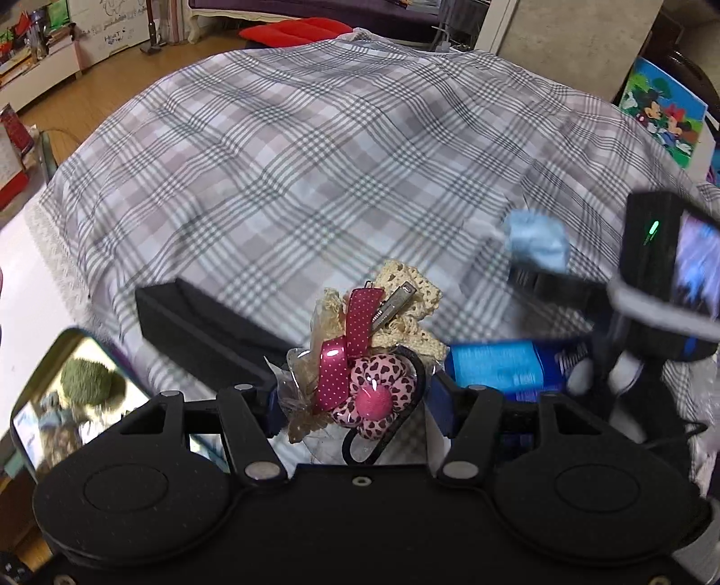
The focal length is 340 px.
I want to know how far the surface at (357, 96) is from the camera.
44.0 cm
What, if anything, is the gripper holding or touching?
Hair accessories in clear plastic
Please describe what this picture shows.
A black gripper holds a bundle of hair accessories, including a pink flower-like piece and a dotted ribbon, above a table covered with a checked cloth, with a long black box, a blue package and a tray nearby.
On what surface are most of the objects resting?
A table covered with a plaid cloth
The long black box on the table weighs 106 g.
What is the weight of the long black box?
106 g
